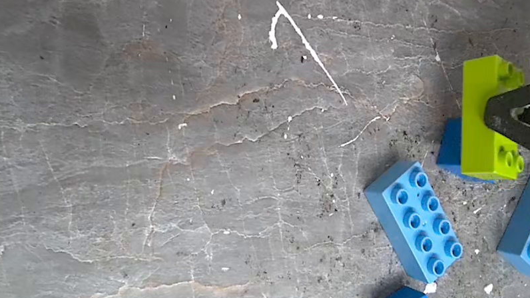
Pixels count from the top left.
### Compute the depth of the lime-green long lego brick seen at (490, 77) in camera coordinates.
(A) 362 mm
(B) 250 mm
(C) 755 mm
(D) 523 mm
(B) 250 mm

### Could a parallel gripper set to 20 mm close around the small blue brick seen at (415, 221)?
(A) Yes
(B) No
(B) No

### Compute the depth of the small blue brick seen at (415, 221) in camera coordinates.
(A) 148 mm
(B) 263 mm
(B) 263 mm

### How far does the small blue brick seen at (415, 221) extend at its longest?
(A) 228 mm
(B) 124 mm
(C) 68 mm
(C) 68 mm

